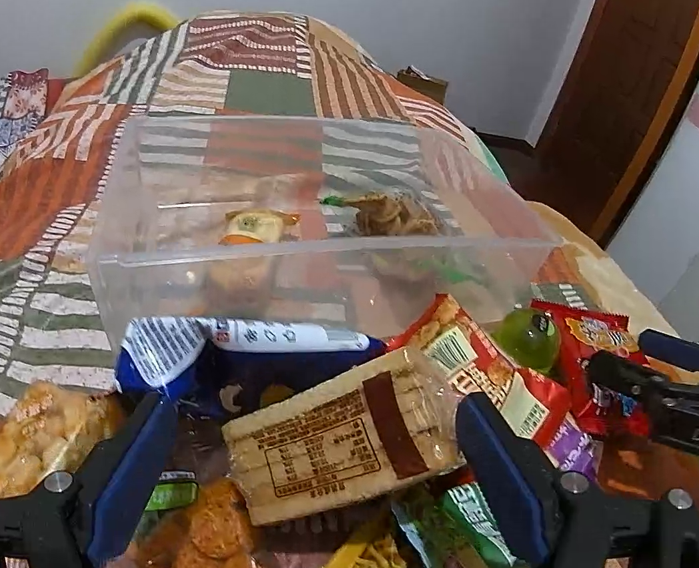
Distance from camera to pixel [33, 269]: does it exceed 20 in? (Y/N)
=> N
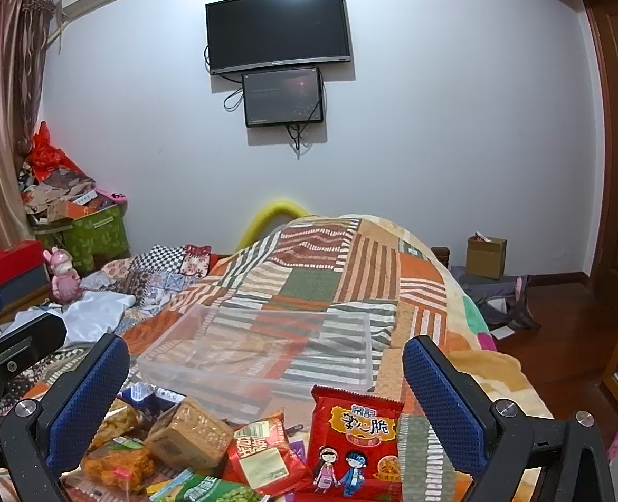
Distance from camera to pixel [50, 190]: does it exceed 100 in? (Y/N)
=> N
